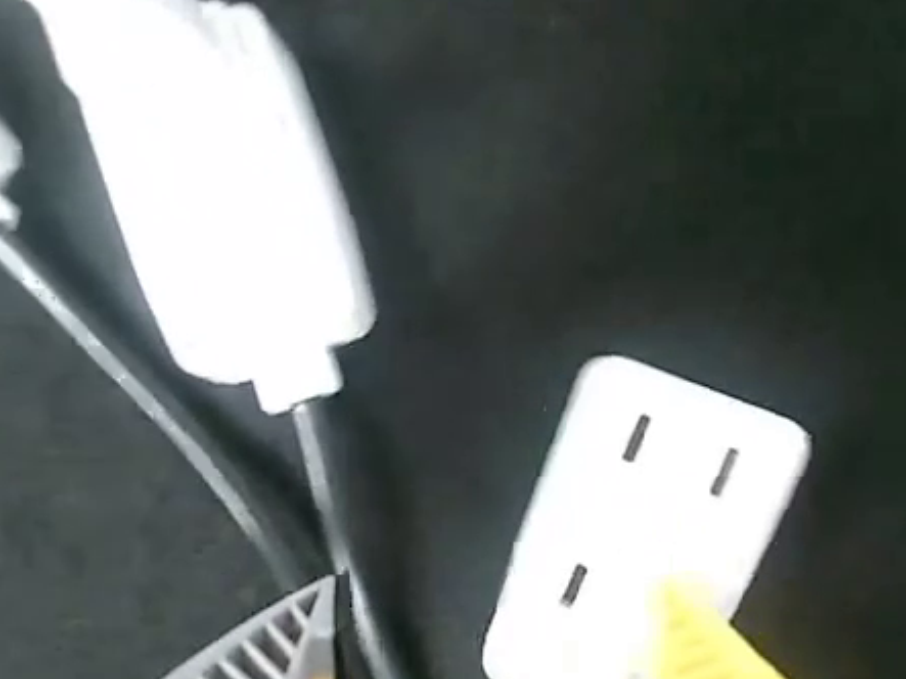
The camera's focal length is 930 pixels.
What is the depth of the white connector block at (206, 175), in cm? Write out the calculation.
Physical span ≈ 3.1 cm
Edge pixels: (117, 213), (317, 130)
Span in pixels = √((317 − 117)² + (213 − 130)²) = 217 px
Distance = focal length × physical span ÷ span in pixels = 930 × 3.1 ÷ 217 = 13.3 cm
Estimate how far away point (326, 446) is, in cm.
15.2
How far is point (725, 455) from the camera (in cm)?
12.2
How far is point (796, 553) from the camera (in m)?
0.139
